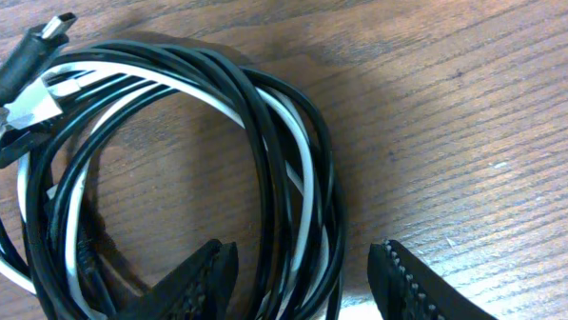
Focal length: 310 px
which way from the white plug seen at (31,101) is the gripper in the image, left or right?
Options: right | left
right
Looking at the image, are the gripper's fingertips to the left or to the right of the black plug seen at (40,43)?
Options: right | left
right
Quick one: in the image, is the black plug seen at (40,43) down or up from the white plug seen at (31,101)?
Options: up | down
up
